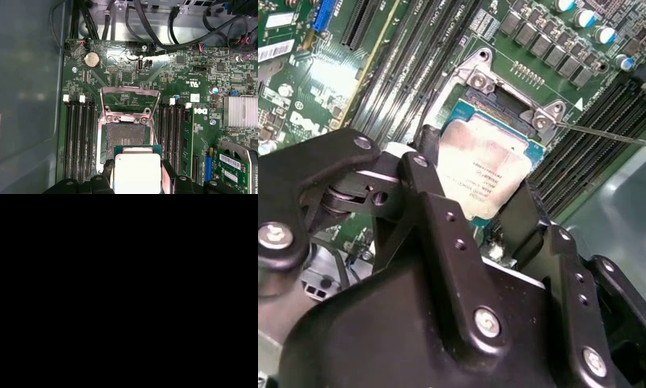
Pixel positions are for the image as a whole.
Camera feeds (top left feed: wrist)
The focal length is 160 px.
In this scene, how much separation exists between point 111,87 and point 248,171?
0.177m

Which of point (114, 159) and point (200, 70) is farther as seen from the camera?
point (200, 70)

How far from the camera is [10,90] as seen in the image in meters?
0.123

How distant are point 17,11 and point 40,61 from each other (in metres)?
0.050

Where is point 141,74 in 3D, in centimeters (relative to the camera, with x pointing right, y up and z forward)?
(1.7, 3.4, 22.4)

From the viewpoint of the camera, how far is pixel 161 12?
0.242m

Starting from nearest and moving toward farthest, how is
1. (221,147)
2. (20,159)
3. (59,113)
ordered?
(20,159) < (221,147) < (59,113)

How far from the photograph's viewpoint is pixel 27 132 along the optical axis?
14.9 centimetres

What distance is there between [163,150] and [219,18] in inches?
8.61

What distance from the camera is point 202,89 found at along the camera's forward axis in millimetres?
225

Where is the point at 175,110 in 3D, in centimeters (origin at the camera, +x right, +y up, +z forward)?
(6.4, -1.6, 21.7)

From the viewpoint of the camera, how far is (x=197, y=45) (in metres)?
0.217

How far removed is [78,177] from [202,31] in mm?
277

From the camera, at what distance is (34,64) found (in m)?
0.155

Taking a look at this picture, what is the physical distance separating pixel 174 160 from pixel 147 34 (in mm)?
185

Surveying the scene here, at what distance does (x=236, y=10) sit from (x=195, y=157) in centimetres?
18.3

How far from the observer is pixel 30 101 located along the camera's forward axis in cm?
15.2

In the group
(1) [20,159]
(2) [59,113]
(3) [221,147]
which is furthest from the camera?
(2) [59,113]

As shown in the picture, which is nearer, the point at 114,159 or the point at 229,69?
the point at 114,159

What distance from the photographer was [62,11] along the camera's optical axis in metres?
0.211

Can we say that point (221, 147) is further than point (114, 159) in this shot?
Yes

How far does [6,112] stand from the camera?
0.120 m

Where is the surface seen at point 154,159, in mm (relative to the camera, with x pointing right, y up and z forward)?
(24, -55, 147)
